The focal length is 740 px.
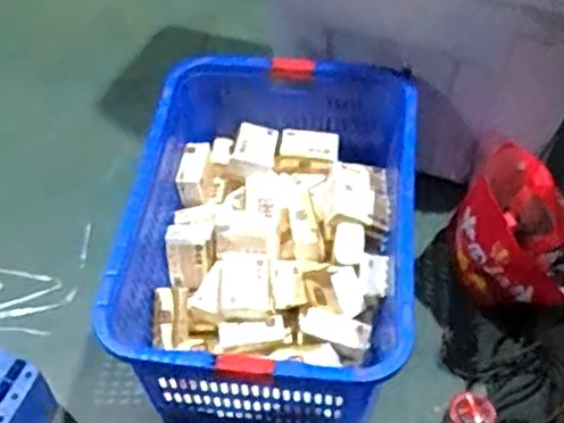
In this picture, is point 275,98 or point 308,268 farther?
point 275,98

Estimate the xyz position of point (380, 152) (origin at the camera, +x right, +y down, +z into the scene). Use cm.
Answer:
(21.0, -12.4, 159.9)

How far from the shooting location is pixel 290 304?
4.637 ft

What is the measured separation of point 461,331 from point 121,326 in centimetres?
68.6

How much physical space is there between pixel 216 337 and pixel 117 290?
0.264 m

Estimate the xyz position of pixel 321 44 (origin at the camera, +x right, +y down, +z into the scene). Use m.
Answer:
(0.085, -0.360, 1.631)

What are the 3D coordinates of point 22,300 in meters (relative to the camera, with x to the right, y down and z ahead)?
(-0.563, 0.193, 1.595)

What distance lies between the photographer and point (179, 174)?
4.873 feet

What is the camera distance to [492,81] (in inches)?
57.43

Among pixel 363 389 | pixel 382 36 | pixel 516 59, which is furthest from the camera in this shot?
pixel 382 36

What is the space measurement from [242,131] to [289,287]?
15.26 inches

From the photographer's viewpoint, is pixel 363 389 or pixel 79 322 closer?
pixel 363 389

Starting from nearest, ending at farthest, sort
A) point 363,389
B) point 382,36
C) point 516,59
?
point 363,389, point 516,59, point 382,36

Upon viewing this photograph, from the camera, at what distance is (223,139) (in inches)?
65.02

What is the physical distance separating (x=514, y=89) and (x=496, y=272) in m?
0.352

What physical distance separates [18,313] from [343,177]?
0.756 m

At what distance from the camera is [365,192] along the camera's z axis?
150.8 cm

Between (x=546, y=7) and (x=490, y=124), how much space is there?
27.5 cm

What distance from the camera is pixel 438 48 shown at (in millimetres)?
1478

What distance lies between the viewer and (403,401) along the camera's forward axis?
1.488 metres

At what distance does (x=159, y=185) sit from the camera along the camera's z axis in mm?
1431

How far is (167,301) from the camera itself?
4.533ft

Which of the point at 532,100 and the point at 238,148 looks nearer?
the point at 532,100
